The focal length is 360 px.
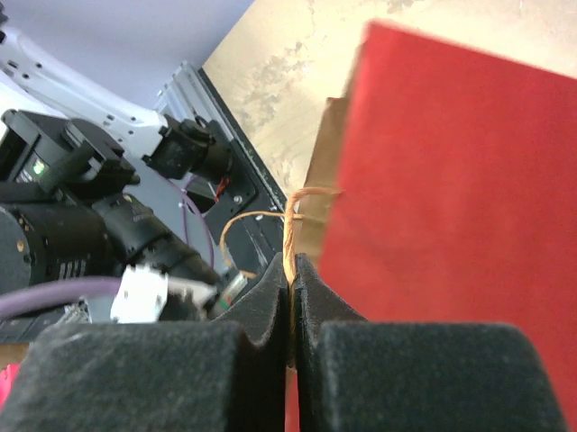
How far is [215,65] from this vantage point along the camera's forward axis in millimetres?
705

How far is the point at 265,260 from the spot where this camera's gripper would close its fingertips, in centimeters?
38.6

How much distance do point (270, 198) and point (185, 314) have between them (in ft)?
1.117

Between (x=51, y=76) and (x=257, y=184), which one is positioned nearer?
(x=51, y=76)

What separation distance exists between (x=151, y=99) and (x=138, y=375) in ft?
2.845

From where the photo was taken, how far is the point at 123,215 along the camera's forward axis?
24.9 centimetres

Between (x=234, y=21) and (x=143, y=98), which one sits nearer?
(x=234, y=21)

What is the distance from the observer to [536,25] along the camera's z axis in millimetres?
393

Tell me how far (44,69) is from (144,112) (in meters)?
0.114

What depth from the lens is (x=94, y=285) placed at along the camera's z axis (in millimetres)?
208

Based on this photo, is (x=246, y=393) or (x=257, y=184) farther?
(x=257, y=184)

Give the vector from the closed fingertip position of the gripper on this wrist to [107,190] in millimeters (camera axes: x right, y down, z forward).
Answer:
(-141, -39, 118)

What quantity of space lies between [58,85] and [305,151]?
322 mm

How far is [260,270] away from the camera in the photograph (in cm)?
53.3

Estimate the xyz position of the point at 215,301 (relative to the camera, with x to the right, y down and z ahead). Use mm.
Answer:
(-54, 55, 241)

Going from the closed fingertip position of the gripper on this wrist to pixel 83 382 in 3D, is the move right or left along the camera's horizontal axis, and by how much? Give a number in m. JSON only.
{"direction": "left", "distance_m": 0.018}

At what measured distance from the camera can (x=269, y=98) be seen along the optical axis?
60.1cm

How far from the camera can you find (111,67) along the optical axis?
2.275ft

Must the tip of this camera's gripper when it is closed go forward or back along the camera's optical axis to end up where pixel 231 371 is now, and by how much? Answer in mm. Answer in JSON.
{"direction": "back", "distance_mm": 116}

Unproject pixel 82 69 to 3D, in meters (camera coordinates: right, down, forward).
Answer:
(-0.411, -0.293, 0.677)

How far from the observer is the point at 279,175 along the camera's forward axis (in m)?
0.556

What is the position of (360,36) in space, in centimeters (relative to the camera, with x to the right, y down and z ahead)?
(9.8, -27.5, 52.2)

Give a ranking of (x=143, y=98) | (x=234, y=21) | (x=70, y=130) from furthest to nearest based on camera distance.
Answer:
(x=143, y=98), (x=234, y=21), (x=70, y=130)

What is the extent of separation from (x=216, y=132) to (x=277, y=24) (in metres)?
0.220

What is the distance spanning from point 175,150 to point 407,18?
372 millimetres

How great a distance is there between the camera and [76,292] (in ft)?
0.643

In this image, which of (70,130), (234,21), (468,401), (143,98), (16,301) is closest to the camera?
(468,401)
